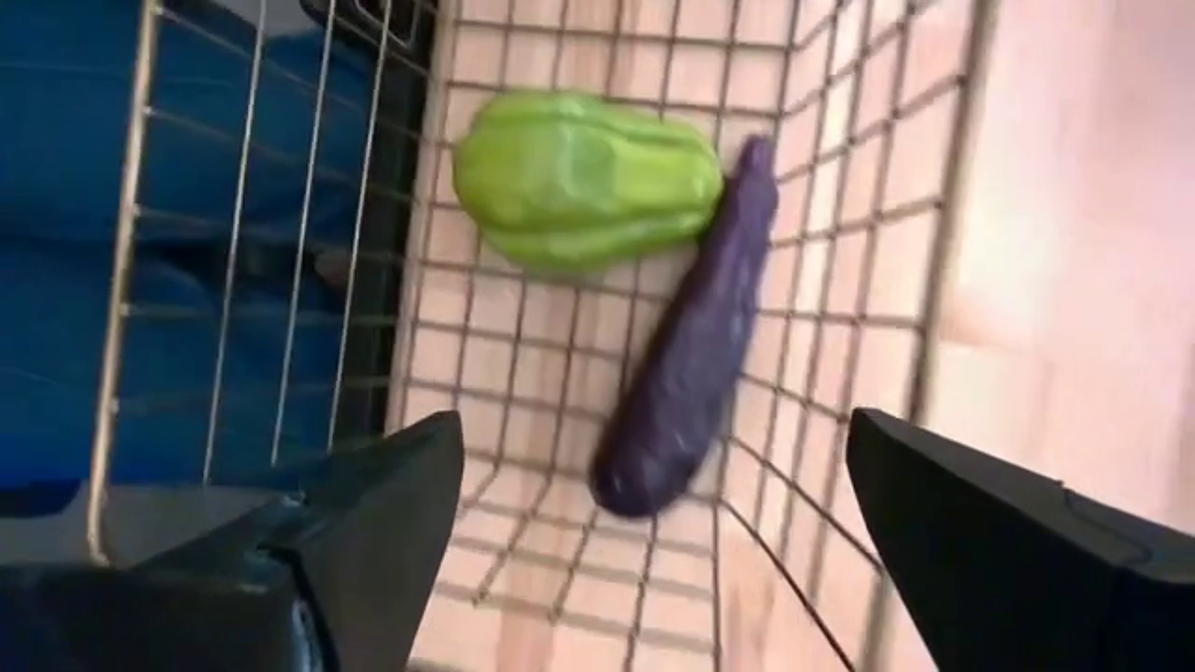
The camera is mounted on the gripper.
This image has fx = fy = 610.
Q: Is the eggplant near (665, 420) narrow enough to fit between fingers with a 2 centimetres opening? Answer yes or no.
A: No
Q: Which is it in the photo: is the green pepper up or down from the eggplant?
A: Up
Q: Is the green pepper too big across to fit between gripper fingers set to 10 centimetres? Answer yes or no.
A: No
